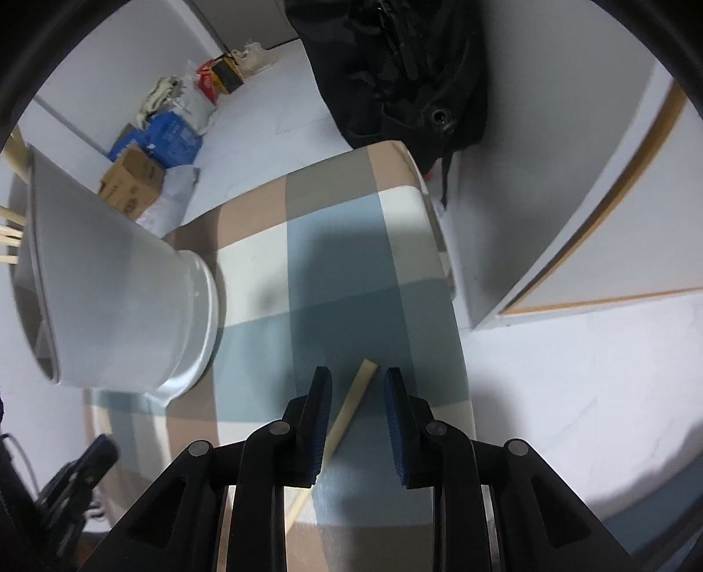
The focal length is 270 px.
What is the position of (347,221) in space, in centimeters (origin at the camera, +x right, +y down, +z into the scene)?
(-0.7, -4.7, 15.0)

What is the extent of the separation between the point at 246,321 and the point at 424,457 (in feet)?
0.410

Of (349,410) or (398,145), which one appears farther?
(398,145)

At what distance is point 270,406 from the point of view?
0.441 feet

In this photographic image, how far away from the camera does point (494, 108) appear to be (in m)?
0.189

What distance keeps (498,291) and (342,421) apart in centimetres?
29.2

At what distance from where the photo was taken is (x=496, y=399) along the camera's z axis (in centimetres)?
50.3

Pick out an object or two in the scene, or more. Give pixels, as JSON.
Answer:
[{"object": "black bag", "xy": [409, 66]}]

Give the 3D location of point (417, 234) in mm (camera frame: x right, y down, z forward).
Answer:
(30, -37, 137)

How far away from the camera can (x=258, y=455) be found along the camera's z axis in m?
0.061

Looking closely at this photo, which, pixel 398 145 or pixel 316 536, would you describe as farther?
pixel 398 145

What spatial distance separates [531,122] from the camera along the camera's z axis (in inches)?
5.34

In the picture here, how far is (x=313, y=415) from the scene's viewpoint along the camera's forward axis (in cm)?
8.3

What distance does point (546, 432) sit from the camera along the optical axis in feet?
1.490

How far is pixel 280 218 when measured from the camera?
0.165 metres

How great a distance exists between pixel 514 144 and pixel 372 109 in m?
0.131

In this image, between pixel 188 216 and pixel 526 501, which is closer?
pixel 526 501

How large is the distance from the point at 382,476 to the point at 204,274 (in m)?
0.165
